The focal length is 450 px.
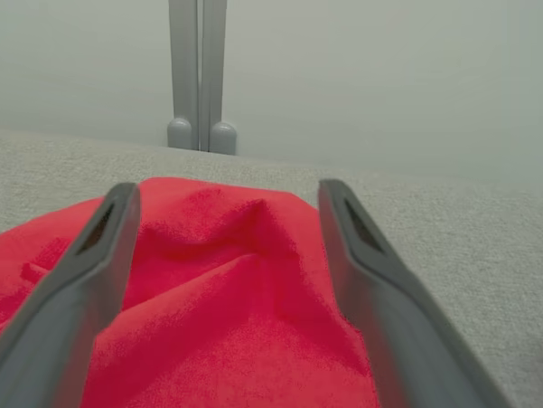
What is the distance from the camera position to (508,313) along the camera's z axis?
0.268 m

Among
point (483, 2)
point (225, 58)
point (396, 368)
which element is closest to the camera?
point (396, 368)

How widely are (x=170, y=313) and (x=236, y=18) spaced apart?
46.4 cm

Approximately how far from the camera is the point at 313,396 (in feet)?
0.689

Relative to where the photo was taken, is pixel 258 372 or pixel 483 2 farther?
pixel 483 2

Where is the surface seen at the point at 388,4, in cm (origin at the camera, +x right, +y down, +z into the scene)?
(14.2, -24.3, 54.1)

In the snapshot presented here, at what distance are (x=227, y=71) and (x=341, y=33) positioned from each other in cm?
16.0

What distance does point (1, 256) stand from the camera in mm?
210

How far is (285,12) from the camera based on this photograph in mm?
553

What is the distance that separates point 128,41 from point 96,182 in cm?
35.3

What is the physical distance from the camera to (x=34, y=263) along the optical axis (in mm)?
211

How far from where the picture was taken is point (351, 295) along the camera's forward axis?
3.52 inches

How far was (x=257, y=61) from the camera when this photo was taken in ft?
1.957

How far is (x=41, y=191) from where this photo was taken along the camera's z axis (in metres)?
0.299

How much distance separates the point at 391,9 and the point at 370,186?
0.295 m

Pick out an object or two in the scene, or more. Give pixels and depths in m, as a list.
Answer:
- garment (221, 341): 0.222 m

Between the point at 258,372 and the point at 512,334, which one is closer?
the point at 258,372

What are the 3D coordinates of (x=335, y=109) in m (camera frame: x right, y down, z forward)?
(0.088, -0.134, 0.631)
